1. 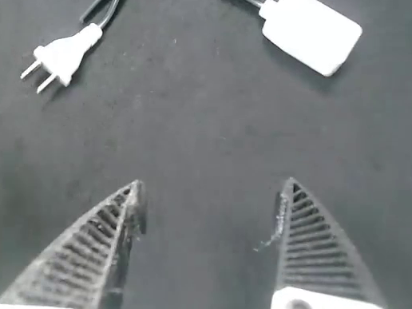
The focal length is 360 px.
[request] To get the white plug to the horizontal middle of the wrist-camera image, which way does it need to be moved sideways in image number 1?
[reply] Left
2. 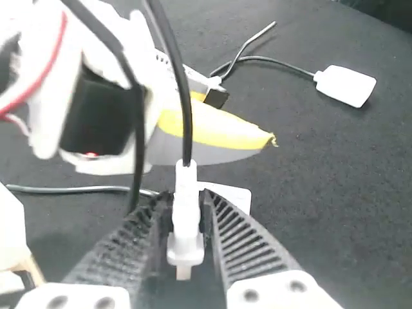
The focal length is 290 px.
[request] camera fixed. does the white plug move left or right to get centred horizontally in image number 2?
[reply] Left
